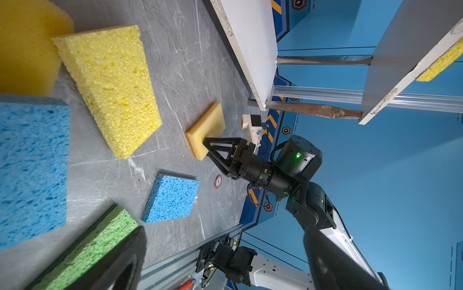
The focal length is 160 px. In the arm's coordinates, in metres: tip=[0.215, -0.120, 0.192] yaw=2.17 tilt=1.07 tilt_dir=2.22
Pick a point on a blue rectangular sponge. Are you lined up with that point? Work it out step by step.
Blue rectangular sponge: pixel (34, 126)
Where the gripper would land if lowered vertically: (73, 157)
Error right in the image ≈ -0.026 m
Error up in the image ≈ 0.049 m
Image right, in the arm's axes = (cos(yaw), sin(yaw)) = (cos(2.17), sin(2.17)) = (-0.564, 0.826)
Image up, in the arm's axes = (-sin(yaw), cos(yaw)) = (-0.826, -0.564)
Move = error right × image right + error up × image up = -0.026 × (-0.564, 0.826) + 0.049 × (-0.826, -0.564) = (-0.026, -0.049) m
New position = tip + move = (0.215, -0.120) + (-0.026, -0.049) = (0.189, -0.169) m
Length of the move = √((-0.026)² + (-0.049)²) = 0.055 m
Lined up (within 0.02 m)? 0.055 ≥ 0.02, so no
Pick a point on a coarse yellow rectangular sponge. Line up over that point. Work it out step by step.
Coarse yellow rectangular sponge: pixel (208, 126)
Where the gripper would land if lowered vertically: (73, 157)
Error right in the image ≈ 0.222 m
Error up in the image ≈ -0.032 m (as if seen from straight overhead; perspective puts the point's pixel above the landing spot)
Image right, in the arm's axes = (cos(yaw), sin(yaw)) = (cos(2.17), sin(2.17)) = (-0.564, 0.826)
Image up, in the arm's axes = (-sin(yaw), cos(yaw)) = (-0.826, -0.564)
Move = error right × image right + error up × image up = 0.222 × (-0.564, 0.826) + (-0.032) × (-0.826, -0.564) = (-0.099, 0.201) m
New position = tip + move = (0.215, -0.120) + (-0.099, 0.201) = (0.116, 0.081) m
Length of the move = √((-0.099)² + 0.201²) = 0.224 m
Lined up already (within 0.02 m)? 0.224 ≥ 0.02, so no
